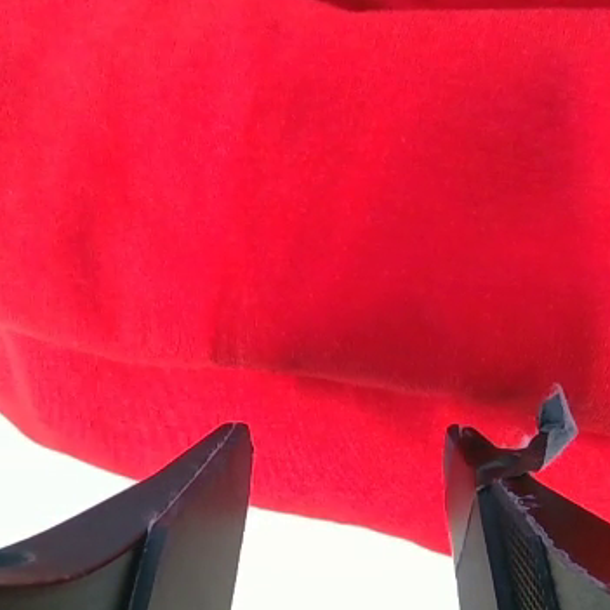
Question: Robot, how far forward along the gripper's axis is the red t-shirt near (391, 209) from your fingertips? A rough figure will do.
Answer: 3 cm.

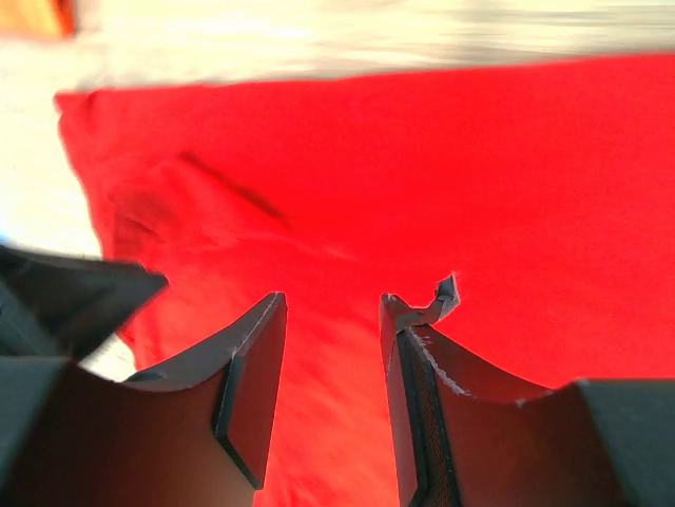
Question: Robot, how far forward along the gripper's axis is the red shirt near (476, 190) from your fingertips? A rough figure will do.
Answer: 8 cm.

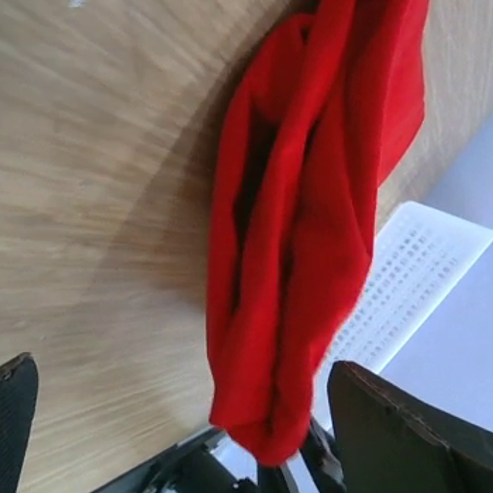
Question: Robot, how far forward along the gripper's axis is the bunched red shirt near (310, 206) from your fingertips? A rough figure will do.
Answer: 7 cm.

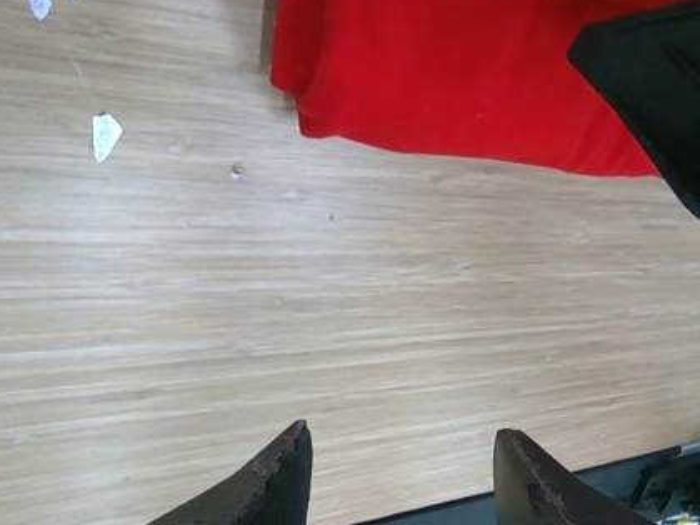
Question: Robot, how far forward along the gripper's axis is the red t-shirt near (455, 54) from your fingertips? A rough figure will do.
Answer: 14 cm.

